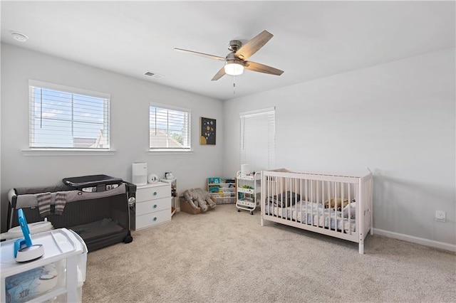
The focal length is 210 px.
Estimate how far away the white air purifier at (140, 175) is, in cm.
335.0
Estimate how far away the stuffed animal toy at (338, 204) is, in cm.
303.2
